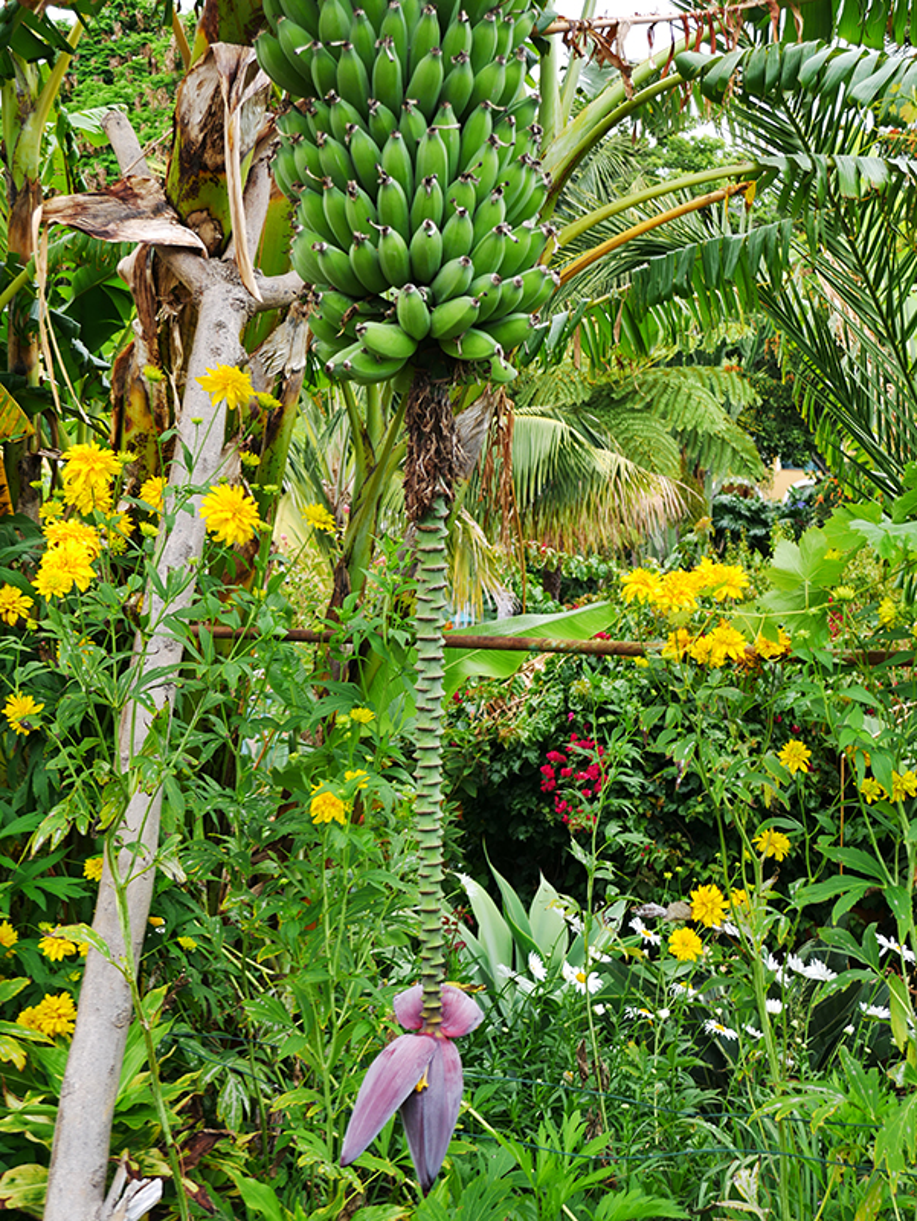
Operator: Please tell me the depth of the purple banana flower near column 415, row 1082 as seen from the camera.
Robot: It's roughly 5 ft from the lens.
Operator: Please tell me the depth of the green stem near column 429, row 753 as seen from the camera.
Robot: It's roughly 5 ft from the lens.
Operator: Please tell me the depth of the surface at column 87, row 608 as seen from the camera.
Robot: It's roughly 7 ft from the lens.
